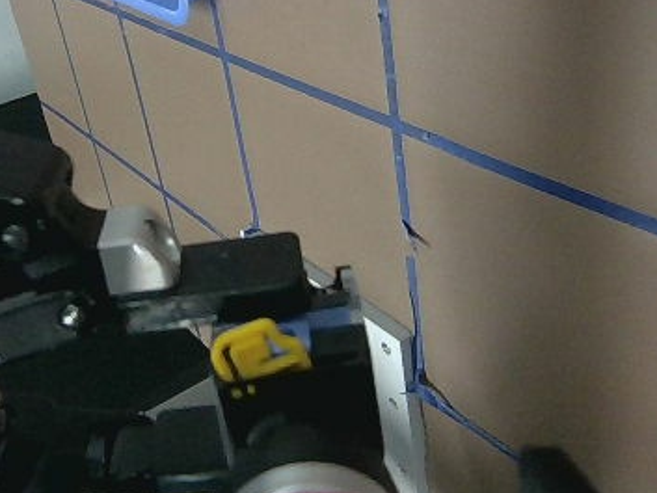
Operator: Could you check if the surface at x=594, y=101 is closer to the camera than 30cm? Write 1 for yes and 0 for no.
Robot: 0
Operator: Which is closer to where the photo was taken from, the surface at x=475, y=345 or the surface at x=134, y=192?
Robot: surface at x=475, y=345
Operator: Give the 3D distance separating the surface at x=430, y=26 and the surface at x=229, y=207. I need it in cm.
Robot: 44.1
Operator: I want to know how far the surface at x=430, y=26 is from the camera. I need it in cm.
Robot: 52.8
